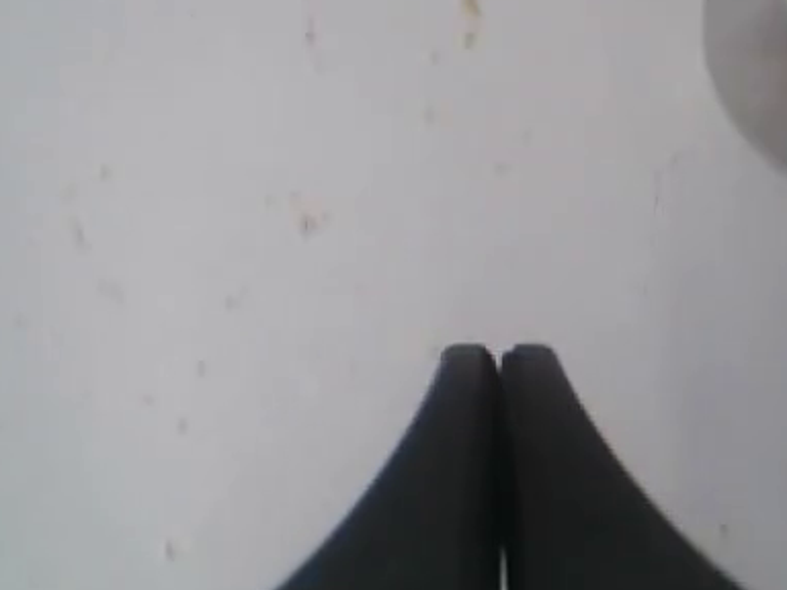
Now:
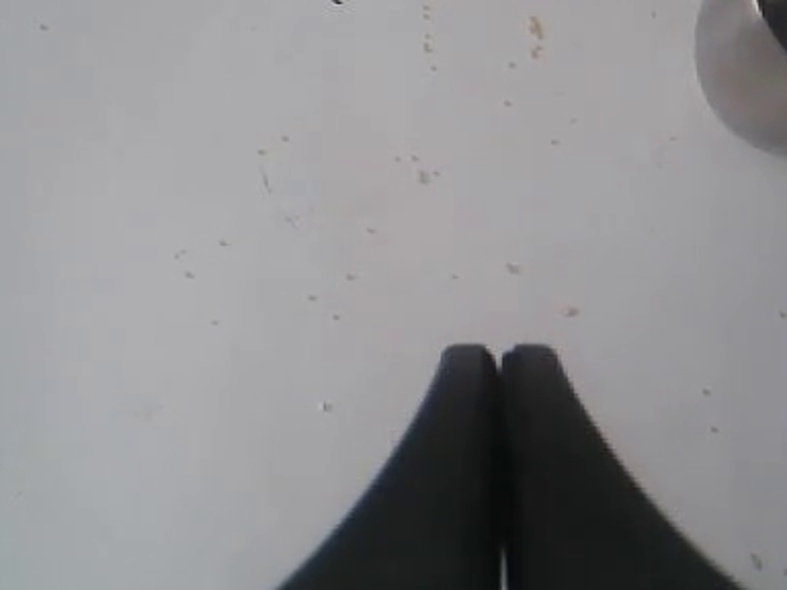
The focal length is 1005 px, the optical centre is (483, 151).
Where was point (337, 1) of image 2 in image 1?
out of view
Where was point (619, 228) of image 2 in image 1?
[592, 301]
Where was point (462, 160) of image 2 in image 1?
[360, 204]
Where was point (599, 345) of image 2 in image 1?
hidden
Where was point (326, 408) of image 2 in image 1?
[164, 581]
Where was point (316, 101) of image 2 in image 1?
[146, 121]
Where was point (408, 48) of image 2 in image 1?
[281, 36]
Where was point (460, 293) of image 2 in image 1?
[357, 406]
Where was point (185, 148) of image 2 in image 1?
out of view
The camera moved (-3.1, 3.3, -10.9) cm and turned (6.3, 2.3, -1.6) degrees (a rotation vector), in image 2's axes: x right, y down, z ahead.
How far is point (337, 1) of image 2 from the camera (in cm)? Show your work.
Match in image 1: out of view, so can't triangulate
Depth by eye ≈ 34.8 cm
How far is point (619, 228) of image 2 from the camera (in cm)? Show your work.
Match in image 1: (592, 301)
Lens distortion: small
Without the rotation = (592, 301) rotated by (-6.3, -2.3, 1.6) degrees = (547, 418)
Disparity in y = 418 - 228 = 190 px
Pixels from centre = 418 - 151 = 267 px
Depth = (focal length * move down - pixels from centre * move ahead) / disparity = (1005 * 3.3 - 267 * (-10.9)) / 190 = (3316.5 - (-2910.3)) / 190 = 6226.8 / 190 = 32.8 cm
